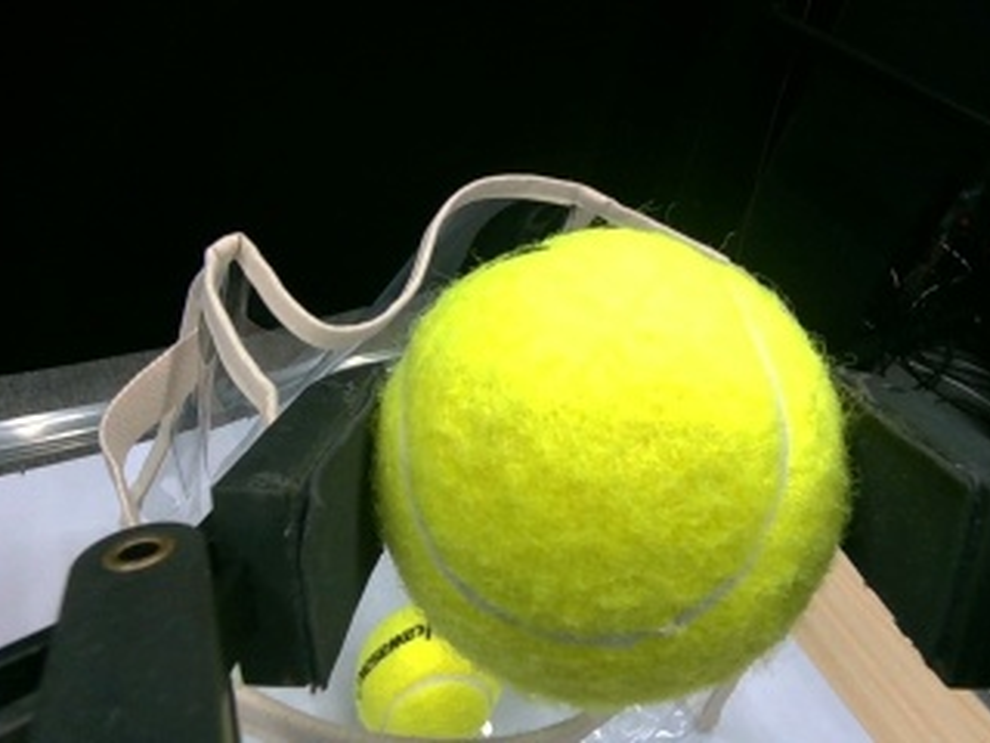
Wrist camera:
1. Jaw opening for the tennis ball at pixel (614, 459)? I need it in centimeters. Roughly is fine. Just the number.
5
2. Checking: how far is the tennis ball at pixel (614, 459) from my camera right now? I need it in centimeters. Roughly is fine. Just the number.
6
